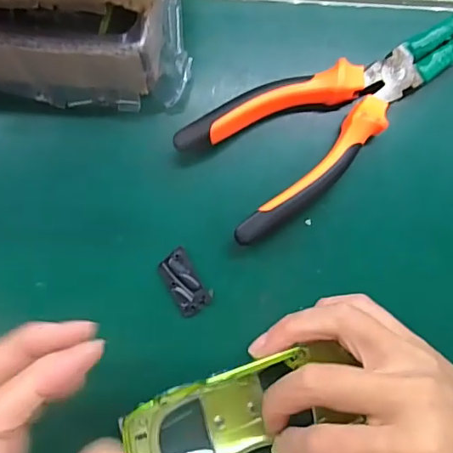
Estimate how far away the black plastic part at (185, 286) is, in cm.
26.0
